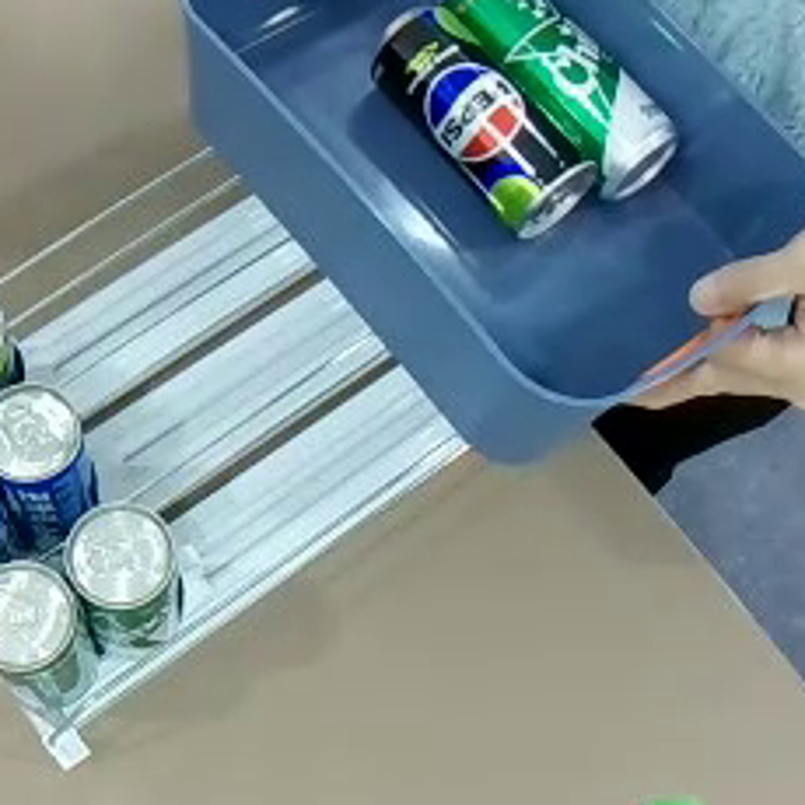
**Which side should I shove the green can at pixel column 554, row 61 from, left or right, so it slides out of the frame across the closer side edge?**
left

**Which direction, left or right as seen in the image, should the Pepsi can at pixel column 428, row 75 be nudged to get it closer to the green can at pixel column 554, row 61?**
right

